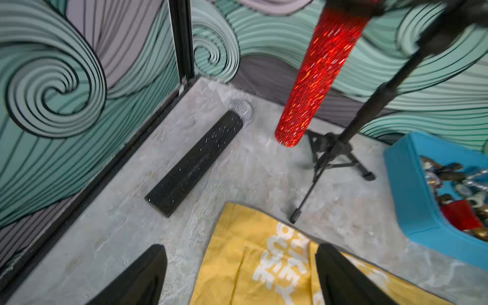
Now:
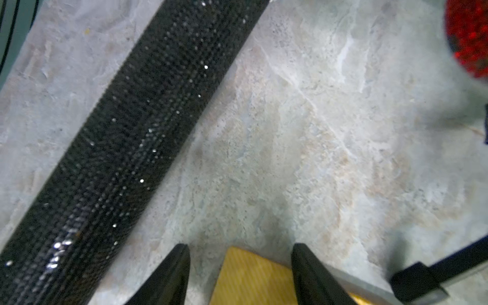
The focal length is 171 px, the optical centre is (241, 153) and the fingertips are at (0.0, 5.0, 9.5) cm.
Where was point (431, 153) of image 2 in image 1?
[300, 176]
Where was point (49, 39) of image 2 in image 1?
[165, 130]
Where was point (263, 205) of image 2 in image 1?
[240, 188]
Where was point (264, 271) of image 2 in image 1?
[240, 208]
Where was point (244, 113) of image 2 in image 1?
[233, 158]
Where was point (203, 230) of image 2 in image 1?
[216, 196]
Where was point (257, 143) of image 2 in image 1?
[238, 167]
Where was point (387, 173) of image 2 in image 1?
[285, 182]
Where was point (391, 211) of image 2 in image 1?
[287, 194]
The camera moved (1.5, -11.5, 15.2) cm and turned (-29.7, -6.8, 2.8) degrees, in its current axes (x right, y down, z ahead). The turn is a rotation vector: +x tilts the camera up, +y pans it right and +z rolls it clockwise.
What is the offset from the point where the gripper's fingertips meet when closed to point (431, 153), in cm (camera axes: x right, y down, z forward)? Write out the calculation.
In image 1: (300, 176)
Lens distortion: small
Corrected for the turn = (300, 176) rotated by (29.7, 6.8, -2.8) degrees = (329, 78)
Disparity in x = 329 - 431 = -102 px
Pixels from centre = 329 - 241 = 88 px
Depth = (focal length * move right - pixels from centre * move ahead) / disparity = (171 * 1.5 - 88 * 15.2) / (-102) = (256.5 - 1337.6) / (-102) = -1081.1 / (-102) = 10.6 cm
Right of the camera = (x - centre x) * depth / focal length = (431 - 241) * 10.6 / 171 = 11.8 cm
Down from the camera = (y - centre y) * depth / focal length = (153 - 153) * 10.6 / 171 = 0.0 cm
Offset = (right, down, depth) - fingertips = (11.8, 0.0, 10.6) - (0.0, 5.0, 9.5) = (11.8, -5.0, 1.1) cm
Is that point where the fingertips would close? no
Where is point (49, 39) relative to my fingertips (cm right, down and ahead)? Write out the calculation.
In image 1: (165, 130)
Lens distortion: small
Corrected for the turn = (165, 130) rotated by (29.7, 6.8, -2.8) degrees = (171, 31)
Disparity in x = 171 - 49 = 122 px
Pixels from centre = 171 - 241 = -70 px
Depth = (focal length * move right - pixels from centre * move ahead) / disparity = (171 * 1.5 - (-70) * 15.2) / 122 = (256.5 - (-1064)) / 122 = 1320.5 / 122 = 10.8 cm
Right of the camera: about -12.2 cm
Down from the camera: about -6.8 cm
Offset = (right, down, depth) - fingertips = (-12.2, -6.8, 10.8) - (0.0, 5.0, 9.5) = (-12.2, -11.8, 1.3) cm
Is that point where the fingertips would close? no
